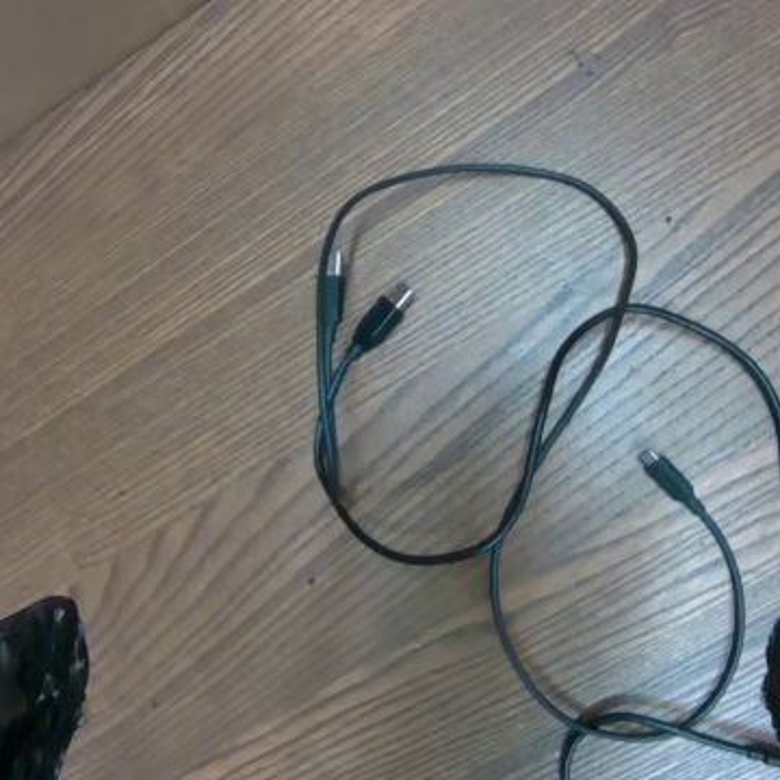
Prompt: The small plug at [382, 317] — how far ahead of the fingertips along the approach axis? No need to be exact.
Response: 284 mm

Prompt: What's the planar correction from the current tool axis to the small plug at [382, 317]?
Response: 28 mm left, then 58 mm down

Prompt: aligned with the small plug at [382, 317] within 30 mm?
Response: Nope

